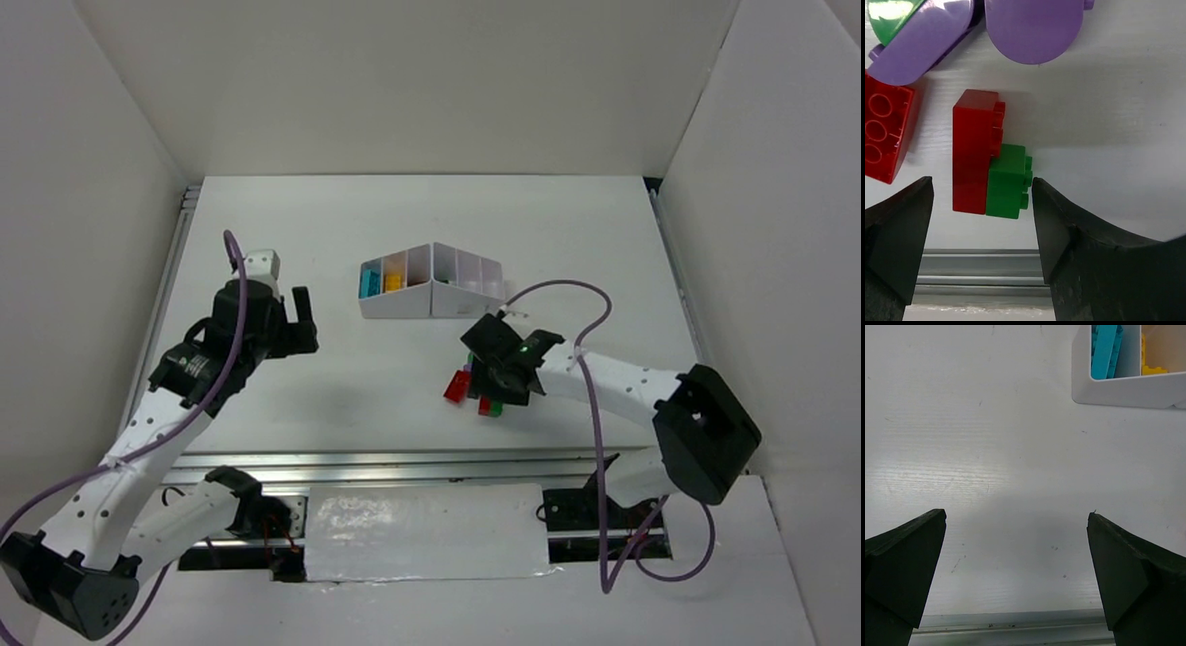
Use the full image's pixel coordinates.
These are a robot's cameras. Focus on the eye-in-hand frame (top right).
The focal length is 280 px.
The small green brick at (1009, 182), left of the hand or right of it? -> right
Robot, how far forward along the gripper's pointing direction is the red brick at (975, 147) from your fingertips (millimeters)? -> 9 mm
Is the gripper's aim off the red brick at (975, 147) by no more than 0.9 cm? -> no
